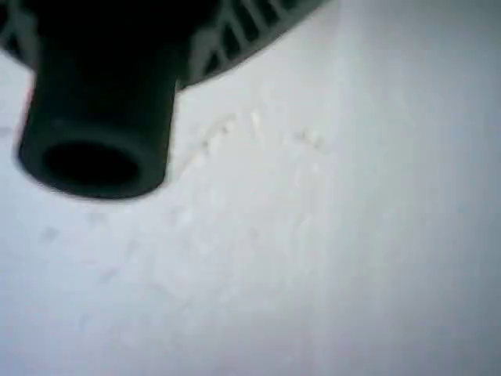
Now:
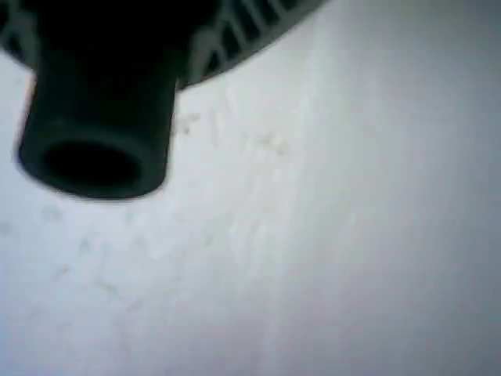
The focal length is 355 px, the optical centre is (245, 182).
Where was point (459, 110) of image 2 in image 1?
[447, 97]
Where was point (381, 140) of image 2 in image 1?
[366, 133]
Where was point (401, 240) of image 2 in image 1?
[390, 233]
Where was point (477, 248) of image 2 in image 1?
[468, 237]
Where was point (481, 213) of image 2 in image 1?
[472, 202]
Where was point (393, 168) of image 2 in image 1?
[379, 160]
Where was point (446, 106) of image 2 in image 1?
[434, 94]
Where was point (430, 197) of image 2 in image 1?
[419, 188]
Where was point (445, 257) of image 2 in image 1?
[436, 247]
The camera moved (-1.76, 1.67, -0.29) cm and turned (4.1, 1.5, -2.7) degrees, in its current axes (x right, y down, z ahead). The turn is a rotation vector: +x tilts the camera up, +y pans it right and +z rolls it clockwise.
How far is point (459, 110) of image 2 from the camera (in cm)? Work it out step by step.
Same point in image 1: (447, 97)
Lens distortion: small
Corrected for the turn = (447, 97) rotated by (-4.1, -1.5, 2.7) degrees = (435, 134)
Disparity in x = 435 − 459 = -24 px
Pixels from centre = 435 − 245 = 190 px
Depth = (focal length × move right − pixels from centre × move ahead) / disparity = (355 × (-1.76) − 190 × (-0.29)) / (-24) = (-624.8 − (-55.1)) / (-24) = -569.7 / (-24) = 23.7 cm
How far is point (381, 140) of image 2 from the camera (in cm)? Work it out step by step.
Same point in image 1: (366, 133)
Lens distortion: small
Corrected for the turn = (366, 133) rotated by (-4.1, -1.5, 2.7) degrees = (356, 164)
Disparity in x = 356 − 381 = -25 px
Pixels from centre = 356 − 245 = 111 px
Depth = (focal length × move right − pixels from centre × move ahead) / disparity = (355 × (-1.76) − 111 × (-0.29)) / (-25) = (-624.8 − (-32.19)) / (-25) = -592.61 / (-25) = 23.7 cm
